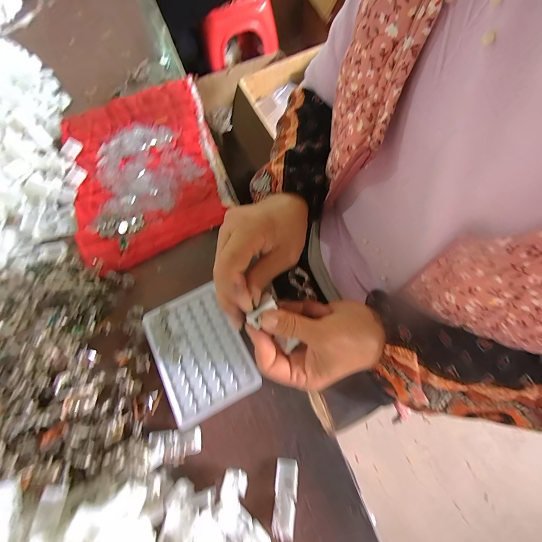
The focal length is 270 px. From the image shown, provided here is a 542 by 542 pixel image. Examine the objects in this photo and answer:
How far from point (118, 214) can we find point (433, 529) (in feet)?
3.756

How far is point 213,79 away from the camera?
3.583ft

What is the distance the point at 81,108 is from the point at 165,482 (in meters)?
0.599

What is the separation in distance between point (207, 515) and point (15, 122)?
1.970ft

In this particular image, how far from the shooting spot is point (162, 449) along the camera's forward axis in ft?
0.912

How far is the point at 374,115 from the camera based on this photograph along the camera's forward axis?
0.668ft

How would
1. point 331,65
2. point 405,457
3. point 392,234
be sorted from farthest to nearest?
point 405,457 → point 331,65 → point 392,234

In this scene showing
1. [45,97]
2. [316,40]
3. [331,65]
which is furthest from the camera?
[316,40]

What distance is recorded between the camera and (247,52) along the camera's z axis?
52.25 inches

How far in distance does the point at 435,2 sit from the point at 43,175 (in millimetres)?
512

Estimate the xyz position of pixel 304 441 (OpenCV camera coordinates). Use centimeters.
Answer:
(3.5, 17.9, 28.7)

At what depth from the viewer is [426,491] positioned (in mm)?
831

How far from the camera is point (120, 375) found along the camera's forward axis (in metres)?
0.302

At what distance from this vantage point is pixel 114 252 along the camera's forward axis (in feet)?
1.186

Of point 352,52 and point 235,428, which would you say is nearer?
point 352,52

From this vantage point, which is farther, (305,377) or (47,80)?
(47,80)

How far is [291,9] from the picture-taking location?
1368 mm

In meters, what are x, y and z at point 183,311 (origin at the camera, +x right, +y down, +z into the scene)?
(-0.105, 0.049, 0.327)

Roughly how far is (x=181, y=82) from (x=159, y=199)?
0.802ft

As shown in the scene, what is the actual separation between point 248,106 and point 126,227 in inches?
27.58

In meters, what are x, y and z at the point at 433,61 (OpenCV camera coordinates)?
(0.103, -0.132, 0.174)

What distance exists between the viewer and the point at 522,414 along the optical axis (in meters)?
0.236

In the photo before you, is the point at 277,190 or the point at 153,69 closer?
the point at 277,190
